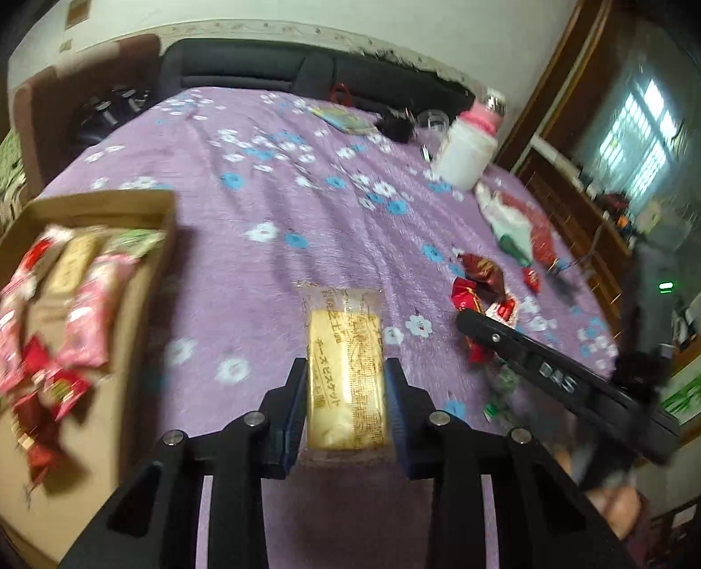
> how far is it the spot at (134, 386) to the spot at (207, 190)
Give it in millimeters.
~202 millimeters.
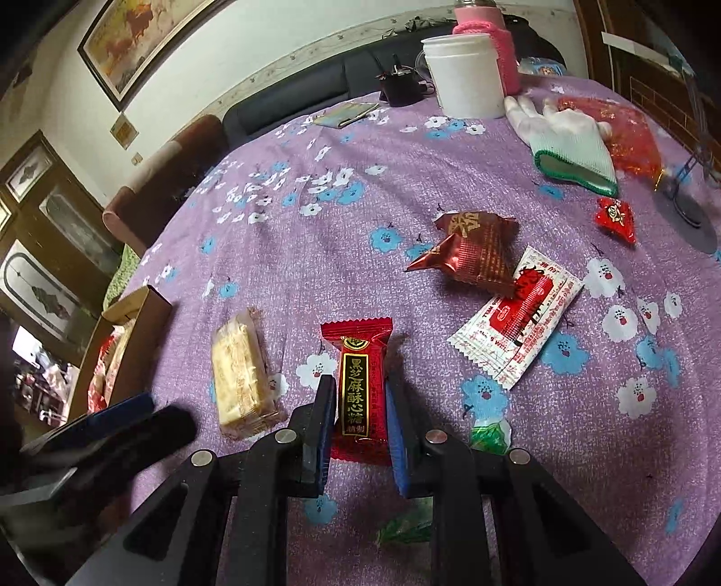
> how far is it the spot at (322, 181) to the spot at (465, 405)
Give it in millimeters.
~244 millimeters.
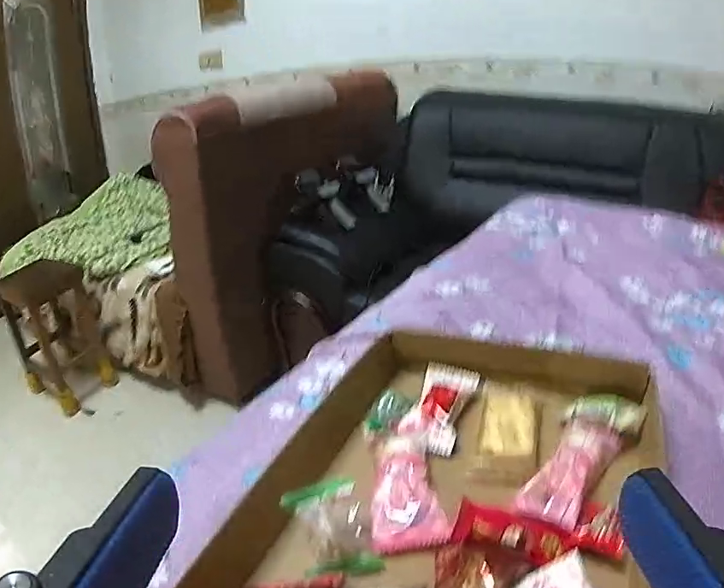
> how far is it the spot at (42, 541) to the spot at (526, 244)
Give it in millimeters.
~1427 millimeters.
